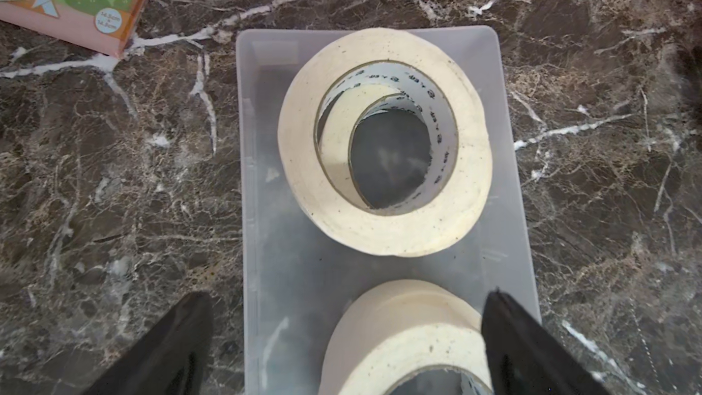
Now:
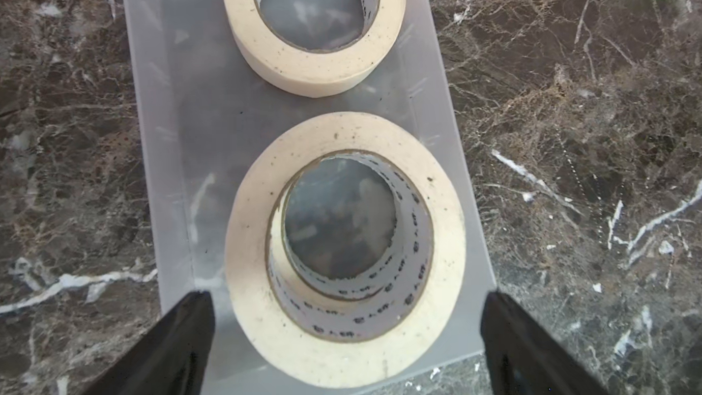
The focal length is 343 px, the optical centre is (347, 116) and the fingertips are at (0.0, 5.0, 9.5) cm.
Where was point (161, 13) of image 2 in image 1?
[256, 152]
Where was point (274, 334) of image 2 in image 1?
out of view
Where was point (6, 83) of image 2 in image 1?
[115, 208]
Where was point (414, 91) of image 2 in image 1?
[493, 256]
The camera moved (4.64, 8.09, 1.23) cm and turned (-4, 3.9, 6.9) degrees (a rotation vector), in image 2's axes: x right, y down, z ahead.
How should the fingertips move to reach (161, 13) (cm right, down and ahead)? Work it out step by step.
Same point in image 1: (256, 152)
Lens distortion: small, but non-square pixels can throw off triangulation
Depth: about 23.3 cm
Right of the camera: about -12.6 cm
Down from the camera: about -6.5 cm
From the fingertips = (right, down, depth) - fingertips = (-12.6, -6.5, 23.3) - (0.0, 5.0, 9.5) = (-12.6, -11.5, 13.8) cm
Would the fingertips close on that exact spot? no
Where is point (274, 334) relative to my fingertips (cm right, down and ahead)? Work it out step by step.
Same point in image 1: out of view, so can't triangulate
Depth: about 14.7 cm
Right of the camera: about -3.1 cm
Down from the camera: about 8.8 cm
From the fingertips = (right, down, depth) - fingertips = (-3.1, 8.8, 14.7) - (0.0, 5.0, 9.5) = (-3.1, 3.8, 5.2) cm
Would the fingertips close on that exact spot? no
